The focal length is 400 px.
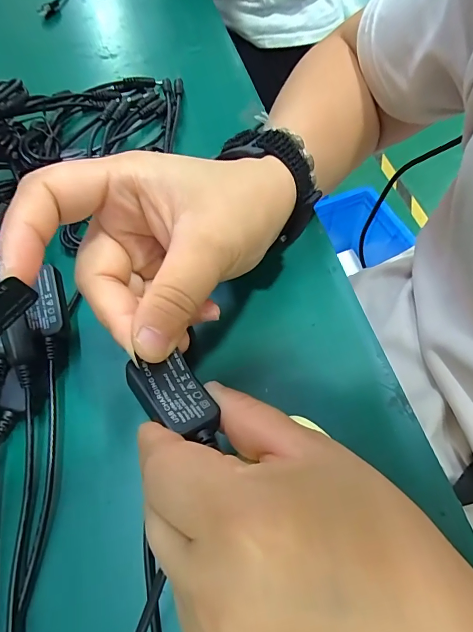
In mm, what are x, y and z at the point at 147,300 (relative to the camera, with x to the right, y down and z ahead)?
(-33, -6, 150)

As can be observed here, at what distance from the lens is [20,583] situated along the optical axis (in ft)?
0.547

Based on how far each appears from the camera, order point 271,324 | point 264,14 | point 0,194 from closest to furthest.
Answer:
point 271,324 → point 0,194 → point 264,14

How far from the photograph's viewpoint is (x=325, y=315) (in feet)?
0.798

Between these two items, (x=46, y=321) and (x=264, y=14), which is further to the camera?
(x=264, y=14)

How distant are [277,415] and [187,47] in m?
0.422

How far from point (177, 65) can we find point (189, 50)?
0.79 inches

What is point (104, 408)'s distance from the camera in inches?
9.01

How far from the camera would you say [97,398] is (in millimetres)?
229

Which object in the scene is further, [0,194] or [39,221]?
[0,194]

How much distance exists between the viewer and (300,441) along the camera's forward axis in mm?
131

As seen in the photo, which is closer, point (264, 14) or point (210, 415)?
point (210, 415)

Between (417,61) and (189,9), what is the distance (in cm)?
32.4

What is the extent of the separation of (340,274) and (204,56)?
0.306 m

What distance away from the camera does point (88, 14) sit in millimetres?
454

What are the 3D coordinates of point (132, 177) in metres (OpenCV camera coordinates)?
(-0.039, -0.051, 0.150)

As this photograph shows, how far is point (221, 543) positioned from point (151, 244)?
122 mm

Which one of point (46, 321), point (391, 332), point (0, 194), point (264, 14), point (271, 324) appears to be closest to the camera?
point (46, 321)

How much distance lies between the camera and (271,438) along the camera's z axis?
5.29 inches

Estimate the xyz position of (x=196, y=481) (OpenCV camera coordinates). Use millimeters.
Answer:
(-10, 43, 104)

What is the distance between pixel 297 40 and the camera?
696mm

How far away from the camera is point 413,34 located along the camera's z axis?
0.753ft

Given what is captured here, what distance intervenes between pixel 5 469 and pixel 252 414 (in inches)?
5.39
